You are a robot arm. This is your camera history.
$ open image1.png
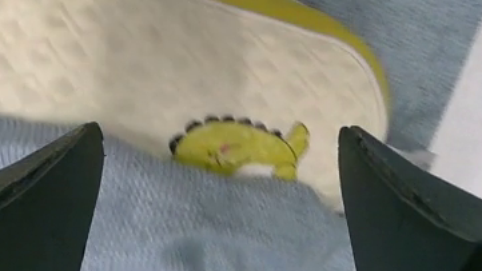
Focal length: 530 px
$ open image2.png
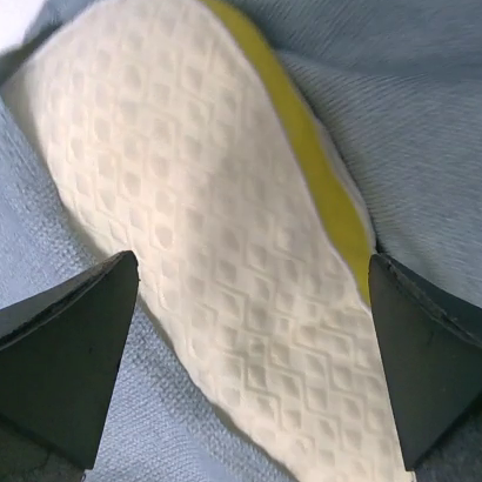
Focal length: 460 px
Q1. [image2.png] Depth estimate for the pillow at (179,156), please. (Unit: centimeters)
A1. ~20.0 cm

